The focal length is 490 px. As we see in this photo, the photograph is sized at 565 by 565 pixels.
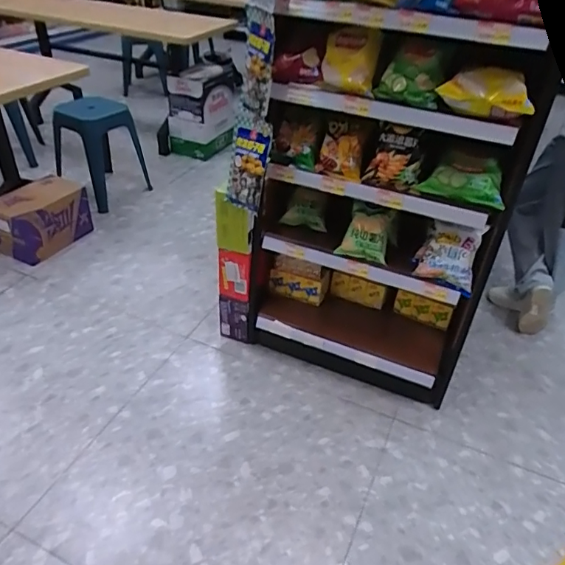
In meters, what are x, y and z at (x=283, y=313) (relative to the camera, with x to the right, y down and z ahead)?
(0.004, 0.111, 1.751)

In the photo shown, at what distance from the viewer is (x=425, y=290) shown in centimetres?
150.5

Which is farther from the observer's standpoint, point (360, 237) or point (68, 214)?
point (68, 214)

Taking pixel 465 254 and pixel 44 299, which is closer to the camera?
pixel 465 254

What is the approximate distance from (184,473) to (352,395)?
2.007 feet

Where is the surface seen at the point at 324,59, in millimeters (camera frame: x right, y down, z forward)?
(113, -607, 1339)

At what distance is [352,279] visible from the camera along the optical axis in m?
1.829

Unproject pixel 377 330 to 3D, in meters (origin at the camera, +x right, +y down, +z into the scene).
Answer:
(0.332, 0.169, 1.726)

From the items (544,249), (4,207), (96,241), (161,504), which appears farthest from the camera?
(96,241)

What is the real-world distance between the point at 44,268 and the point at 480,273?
1.775 m

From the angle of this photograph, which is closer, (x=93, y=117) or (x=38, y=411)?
(x=38, y=411)

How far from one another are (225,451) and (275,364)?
1.252 feet

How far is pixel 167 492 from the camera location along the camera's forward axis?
4.424 ft

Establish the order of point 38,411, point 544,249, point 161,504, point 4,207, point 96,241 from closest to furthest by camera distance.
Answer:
point 161,504 < point 38,411 < point 544,249 < point 4,207 < point 96,241

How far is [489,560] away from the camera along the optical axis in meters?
1.274

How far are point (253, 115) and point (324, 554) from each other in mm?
1237

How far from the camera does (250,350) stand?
5.911 feet

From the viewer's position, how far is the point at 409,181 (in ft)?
4.510

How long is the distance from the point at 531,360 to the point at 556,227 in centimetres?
52.9

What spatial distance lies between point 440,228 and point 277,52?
0.670m

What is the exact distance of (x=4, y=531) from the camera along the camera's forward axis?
1.258 m

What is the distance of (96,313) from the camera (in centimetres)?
194.1

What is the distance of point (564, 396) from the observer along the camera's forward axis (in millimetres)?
1778
